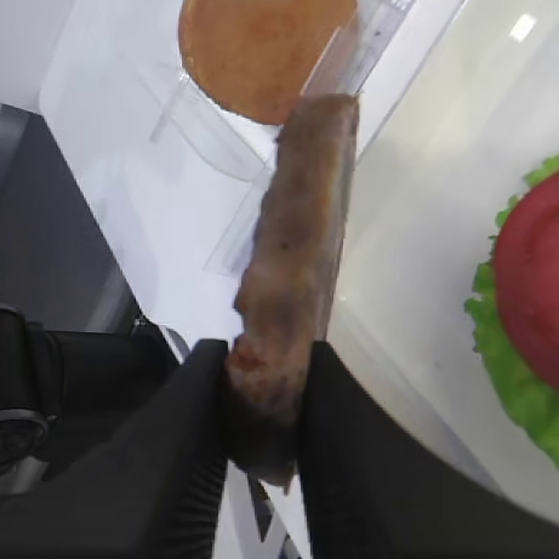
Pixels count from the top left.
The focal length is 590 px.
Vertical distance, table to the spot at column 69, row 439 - 0.06 m
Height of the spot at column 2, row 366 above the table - 0.11 m
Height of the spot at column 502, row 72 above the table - 0.00 m
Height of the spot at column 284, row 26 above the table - 0.05 m
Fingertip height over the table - 0.15 m
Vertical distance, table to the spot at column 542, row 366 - 0.03 m
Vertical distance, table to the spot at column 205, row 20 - 0.09 m
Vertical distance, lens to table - 0.23 m
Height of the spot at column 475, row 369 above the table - 0.00 m
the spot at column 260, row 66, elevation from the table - 0.05 m
